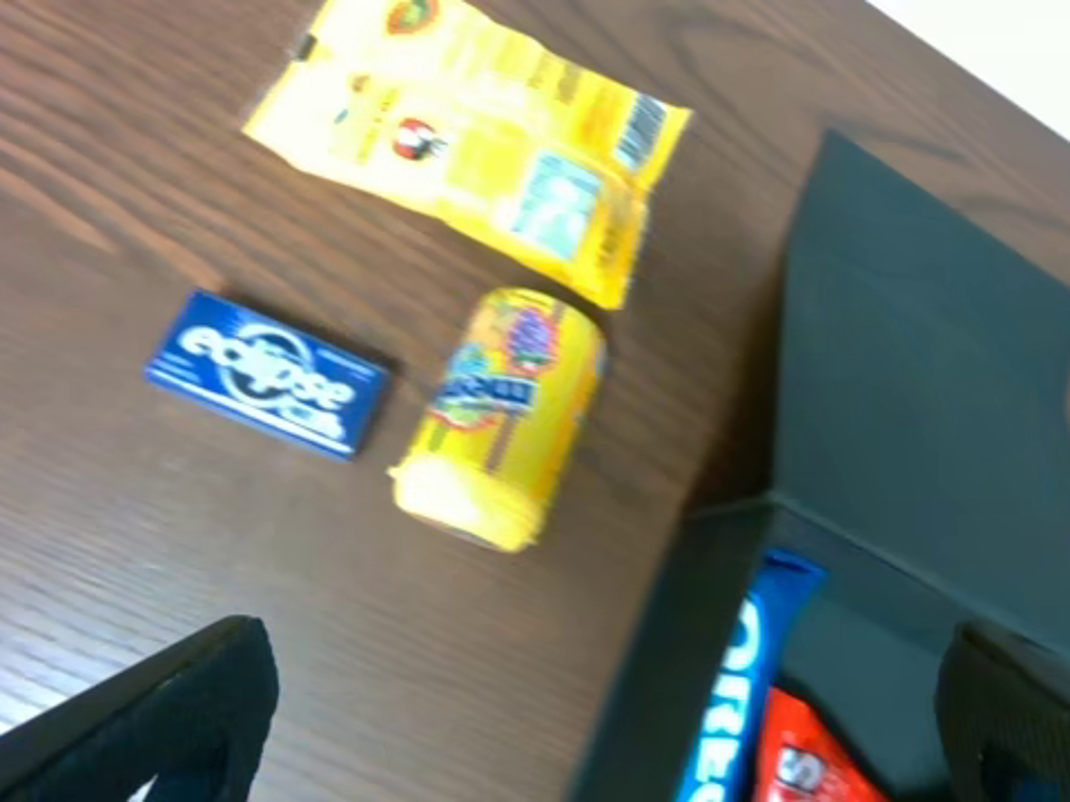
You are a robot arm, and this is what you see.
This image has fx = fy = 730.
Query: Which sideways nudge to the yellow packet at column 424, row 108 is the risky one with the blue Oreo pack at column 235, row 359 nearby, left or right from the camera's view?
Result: left
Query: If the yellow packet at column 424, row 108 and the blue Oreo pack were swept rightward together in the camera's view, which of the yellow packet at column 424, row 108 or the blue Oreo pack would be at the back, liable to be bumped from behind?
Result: the blue Oreo pack
